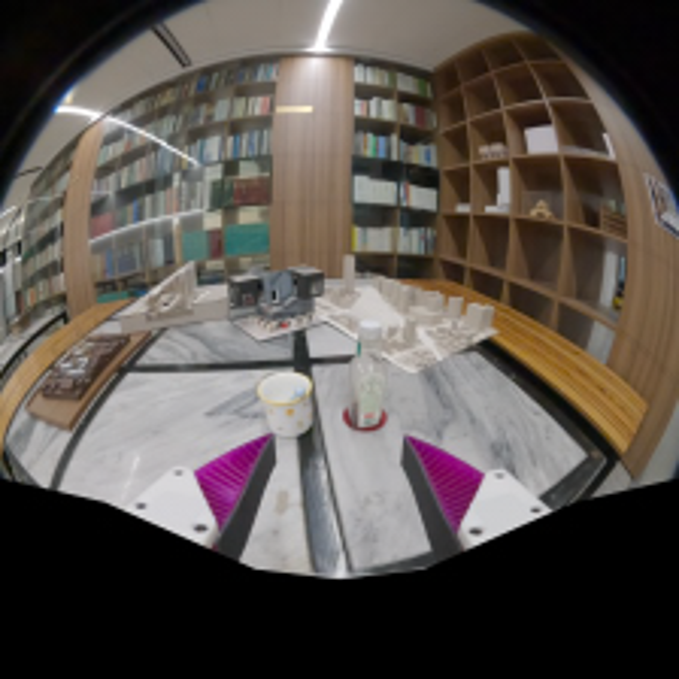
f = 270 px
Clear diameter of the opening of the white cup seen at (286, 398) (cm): 8.6
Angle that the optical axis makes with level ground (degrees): 25
